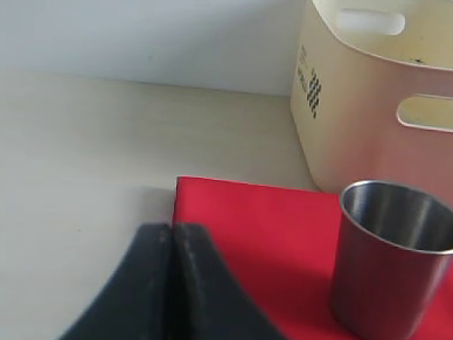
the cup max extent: 10.0 cm.
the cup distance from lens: 33.0 cm.
